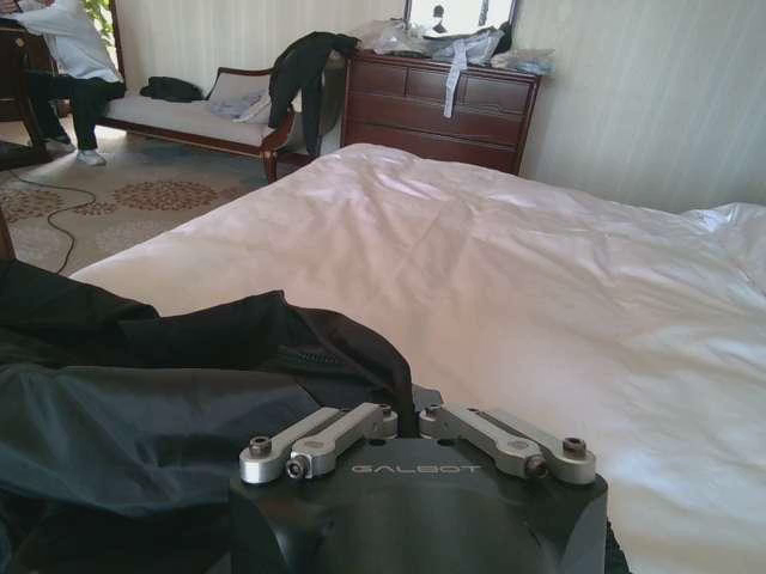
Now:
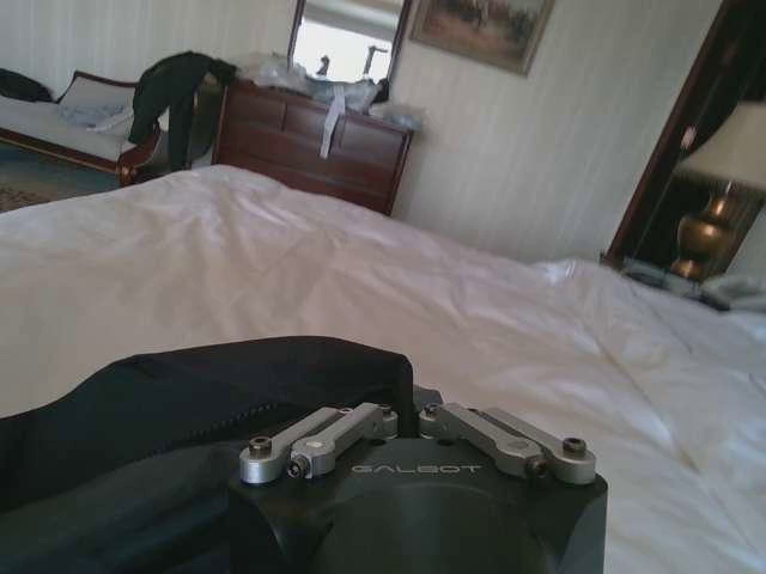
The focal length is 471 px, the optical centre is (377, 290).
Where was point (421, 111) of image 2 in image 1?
[548, 53]
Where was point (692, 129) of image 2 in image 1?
out of view
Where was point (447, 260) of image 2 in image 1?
[586, 217]
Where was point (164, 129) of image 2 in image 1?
[298, 111]
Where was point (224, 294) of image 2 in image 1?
[385, 270]
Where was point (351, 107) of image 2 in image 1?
[472, 60]
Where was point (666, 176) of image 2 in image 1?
out of view
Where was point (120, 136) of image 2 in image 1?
[261, 123]
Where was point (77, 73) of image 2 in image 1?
[220, 69]
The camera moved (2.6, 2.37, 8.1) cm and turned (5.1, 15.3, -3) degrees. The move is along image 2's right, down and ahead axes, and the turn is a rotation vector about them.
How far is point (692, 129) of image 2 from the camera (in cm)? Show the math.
Match in image 1: out of view, so can't triangulate
Estimated depth ≈ 292.7 cm
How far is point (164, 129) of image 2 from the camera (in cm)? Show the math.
Match in image 1: (298, 111)
Lens distortion: small
Without the rotation = (298, 111) rotated by (-5.1, -15.3, 3) degrees = (173, 138)
Disparity in x = 173 - 164 = 9 px, too small to triangulate
Estimated depth ≈ 257.4 cm
